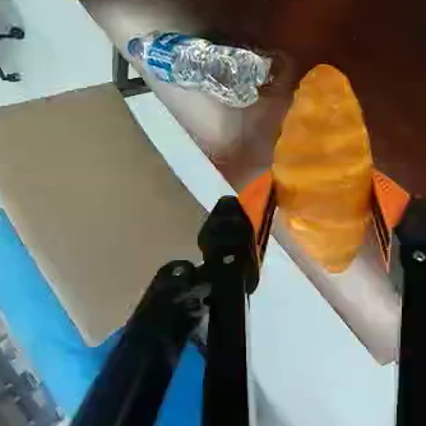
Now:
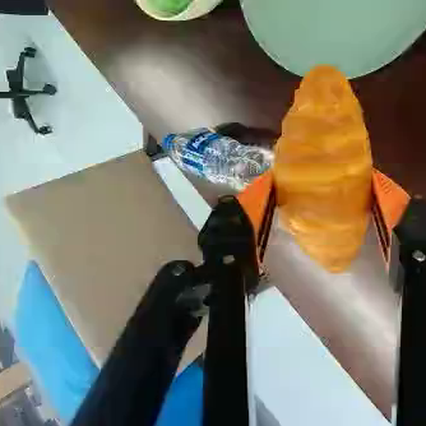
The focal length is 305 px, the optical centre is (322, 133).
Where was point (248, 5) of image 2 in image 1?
out of view
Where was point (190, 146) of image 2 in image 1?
[156, 43]
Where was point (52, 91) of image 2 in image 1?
[19, 34]
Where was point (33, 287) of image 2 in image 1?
[3, 239]
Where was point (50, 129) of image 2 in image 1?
[18, 77]
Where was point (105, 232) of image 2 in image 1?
[67, 159]
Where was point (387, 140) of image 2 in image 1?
[383, 34]
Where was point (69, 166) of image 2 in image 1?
hidden
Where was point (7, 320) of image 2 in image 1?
out of view
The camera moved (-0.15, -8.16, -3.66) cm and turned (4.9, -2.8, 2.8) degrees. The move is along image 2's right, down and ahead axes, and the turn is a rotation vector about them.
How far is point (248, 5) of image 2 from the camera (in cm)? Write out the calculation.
In image 1: out of view, so can't triangulate
Estimated depth: about 37.3 cm
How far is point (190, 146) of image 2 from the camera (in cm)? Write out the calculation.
In image 1: (156, 43)
Lens distortion: small
Corrected for the turn = (156, 43) rotated by (-4.9, 2.8, -2.8) degrees = (175, 80)
Shift in y = 80 - 146 = -66 px
Pixels from centre = 80 - 133 = -53 px
Depth = (focal length * move down - pixels from centre * move ahead) / shift = (305 * (-8.16) - (-53) * (-3.66)) / (-66) = (-2488.8 - 193.98) / (-66) = -2682.78 / (-66) = 40.6 cm
